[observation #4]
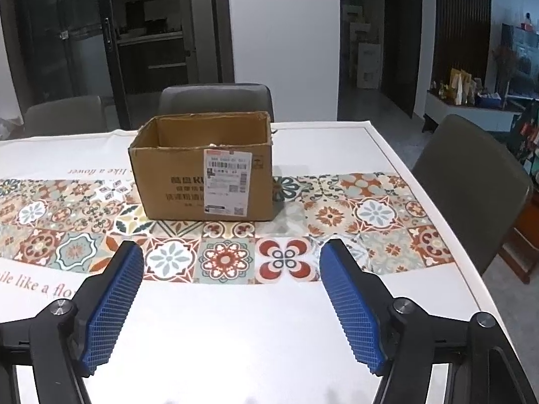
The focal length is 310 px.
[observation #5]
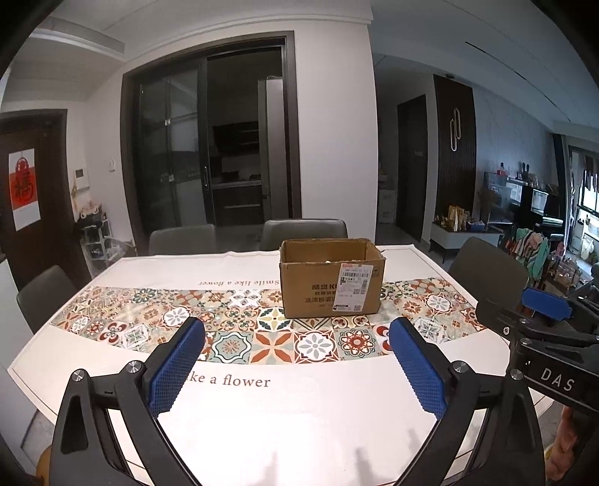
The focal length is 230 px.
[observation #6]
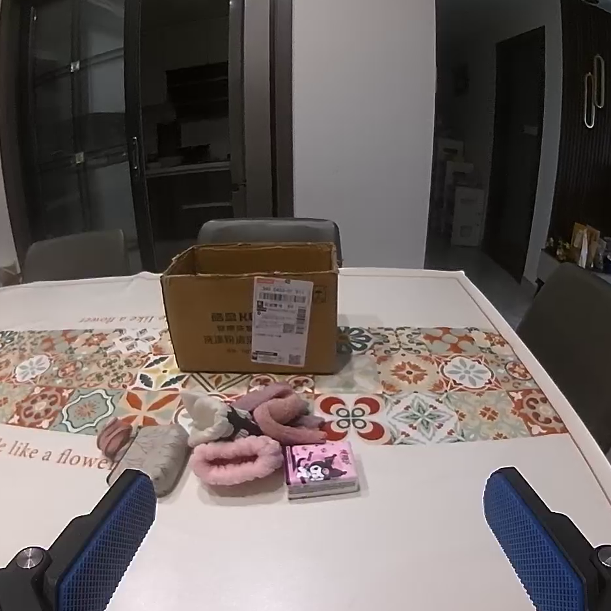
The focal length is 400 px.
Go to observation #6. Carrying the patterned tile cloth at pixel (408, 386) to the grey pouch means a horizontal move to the left in the frame.
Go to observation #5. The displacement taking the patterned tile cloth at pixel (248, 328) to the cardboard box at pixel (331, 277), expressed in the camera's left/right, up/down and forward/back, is 19.0 cm right, 12.3 cm up and 2.2 cm back.
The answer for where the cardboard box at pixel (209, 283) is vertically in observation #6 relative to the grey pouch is up.
